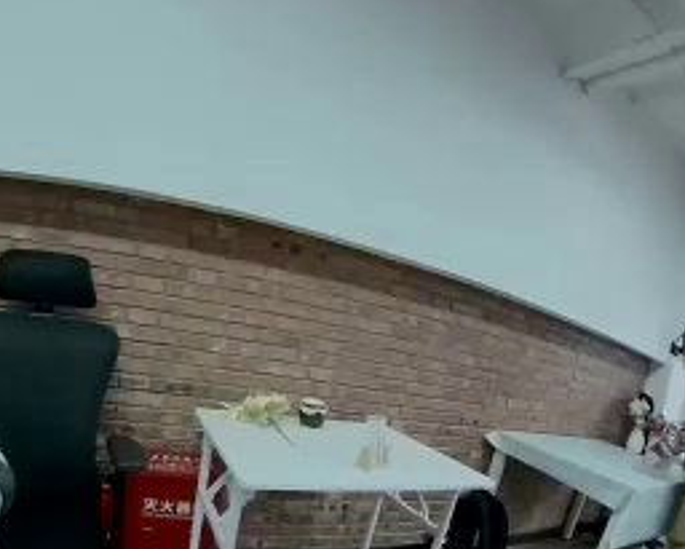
Estimate the distance from the camera to the point at (84, 405). Measure in m.
=> 0.99 metres
Which of the point at (458, 247) and the point at (536, 65) is at the greater distance from the camera?
=> The point at (536, 65)
What is the Euclidean distance between the point at (392, 25) and the point at (426, 79), in m?
=> 0.26 metres
Camera-to-point at (392, 25) range, in m?
=> 1.71 metres
Who is nearer to the camera, the point at (515, 504) or the point at (426, 79)?
=> The point at (426, 79)
At what distance from the camera does the point at (207, 504) appear, in m?
=> 1.01 metres
